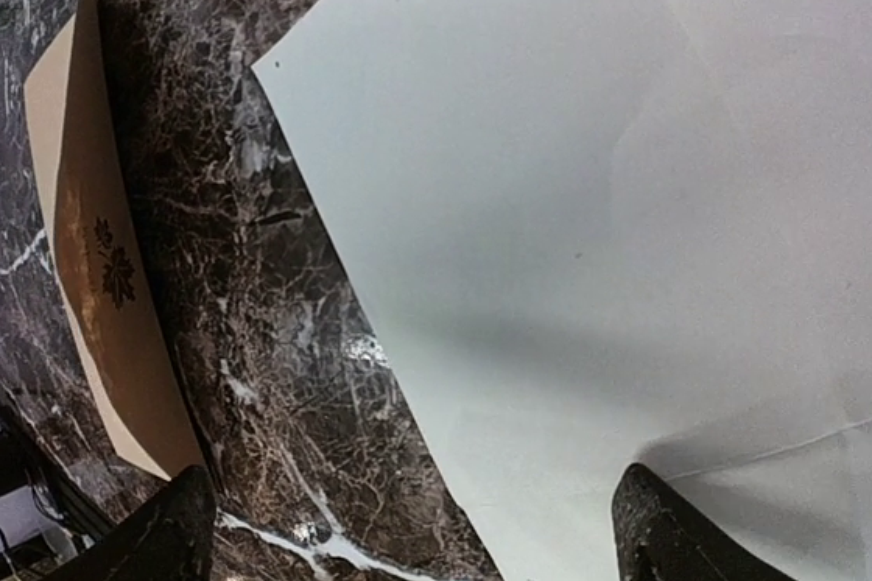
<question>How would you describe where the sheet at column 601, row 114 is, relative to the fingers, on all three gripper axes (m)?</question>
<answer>Estimate: 0.034 metres right, 0.066 metres up and 0.029 metres forward.</answer>
